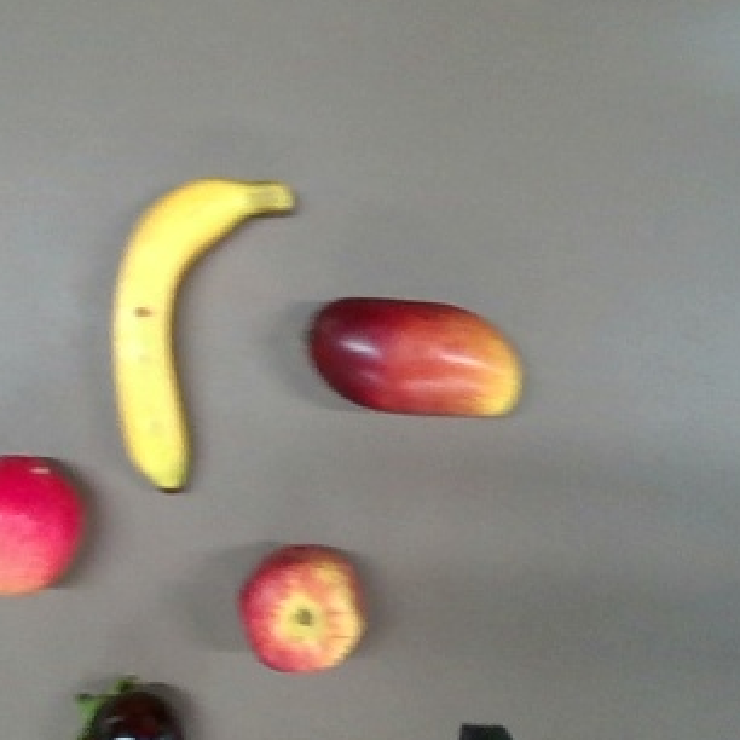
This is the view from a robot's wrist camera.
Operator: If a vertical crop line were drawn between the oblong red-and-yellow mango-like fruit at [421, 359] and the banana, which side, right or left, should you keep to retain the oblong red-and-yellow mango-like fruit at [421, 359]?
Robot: right
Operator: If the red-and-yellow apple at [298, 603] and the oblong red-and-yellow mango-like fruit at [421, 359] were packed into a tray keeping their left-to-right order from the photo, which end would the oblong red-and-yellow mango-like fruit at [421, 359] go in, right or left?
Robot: right
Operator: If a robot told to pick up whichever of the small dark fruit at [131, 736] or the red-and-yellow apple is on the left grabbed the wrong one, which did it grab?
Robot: the red-and-yellow apple
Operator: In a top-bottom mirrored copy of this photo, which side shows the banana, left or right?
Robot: left
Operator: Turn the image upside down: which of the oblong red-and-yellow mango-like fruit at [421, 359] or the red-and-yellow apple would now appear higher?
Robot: the red-and-yellow apple
